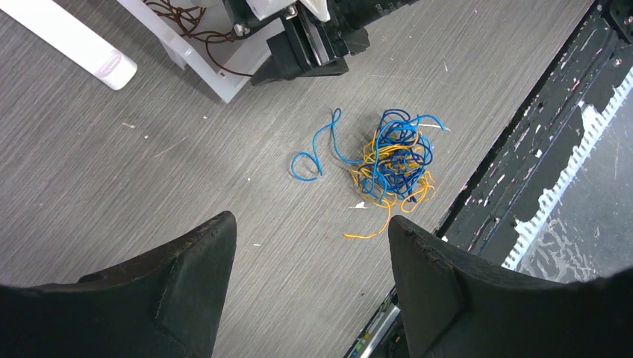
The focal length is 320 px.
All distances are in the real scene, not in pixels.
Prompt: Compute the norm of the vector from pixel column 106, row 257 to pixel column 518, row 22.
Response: 53.5 cm

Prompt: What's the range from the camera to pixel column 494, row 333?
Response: 6.1 cm

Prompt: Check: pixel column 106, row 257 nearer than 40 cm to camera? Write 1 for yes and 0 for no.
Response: 1

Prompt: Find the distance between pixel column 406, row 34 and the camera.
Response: 36.0 cm

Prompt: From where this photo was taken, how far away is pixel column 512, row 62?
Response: 40.4 cm

